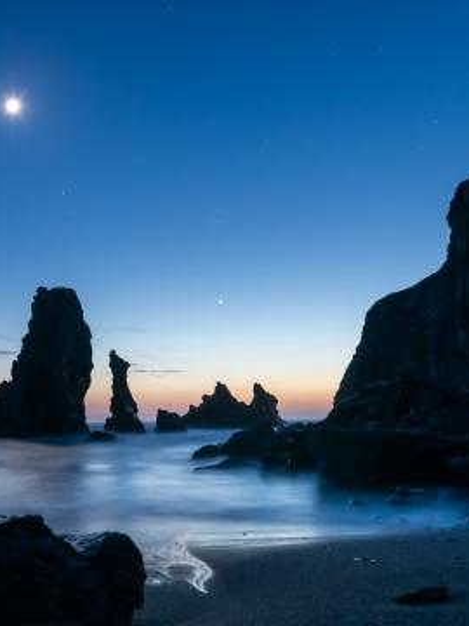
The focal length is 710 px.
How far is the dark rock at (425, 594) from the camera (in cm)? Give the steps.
Edge pixels: (393, 600), (450, 594)
Physical span ≈ 37.6 cm
Apparent span = √((450 − 393)² + (600 − 594)²) = 57 px
Distance from the camera = focal length × physical span ÷ apparent span = 710 × 37.6 ÷ 57 = 468.4 cm
